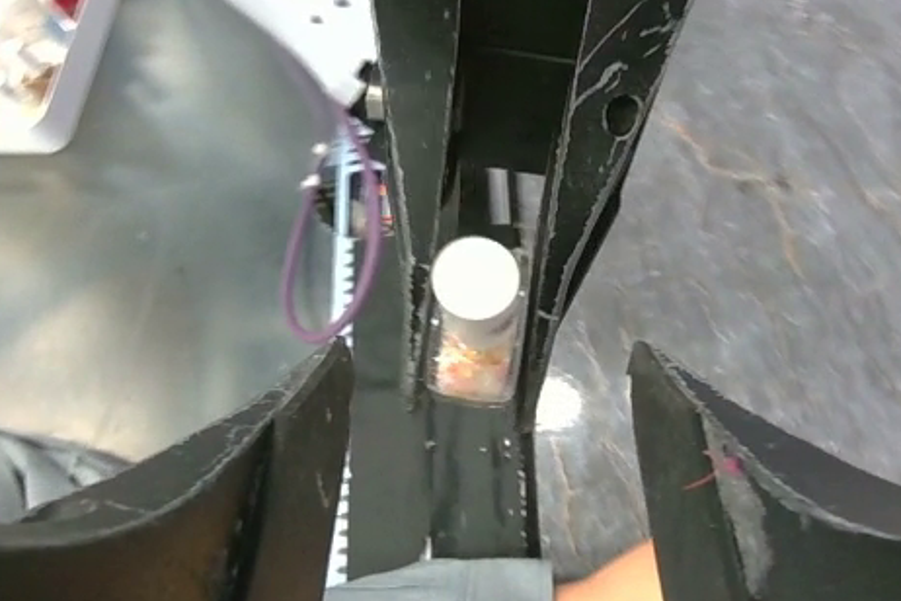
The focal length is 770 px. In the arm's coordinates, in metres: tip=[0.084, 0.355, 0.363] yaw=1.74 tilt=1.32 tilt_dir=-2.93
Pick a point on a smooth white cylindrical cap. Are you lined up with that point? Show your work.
Smooth white cylindrical cap: at (476, 278)
Where the gripper would land, going straight down: (507, 399)
Offset right in the image ≈ -0.001 m
Offset up in the image ≈ 0.012 m
Image right, in the arm's axes = (cos(yaw), sin(yaw)) = (cos(1.74), sin(1.74)) = (-0.168, 0.986)
Image up, in the arm's axes = (-sin(yaw), cos(yaw)) = (-0.986, -0.168)
Move = offset right × image right + offset up × image up = -0.001 × (-0.168, 0.986) + 0.012 × (-0.986, -0.168) = (-0.012, -0.003) m
New position = tip + move = (0.084, 0.355) + (-0.012, -0.003) = (0.072, 0.352) m
Distance to move = √((-0.012)² + (-0.003)²) = 0.012 m
Lined up (within 0.02 m)? 0.012 < 0.02, so yes
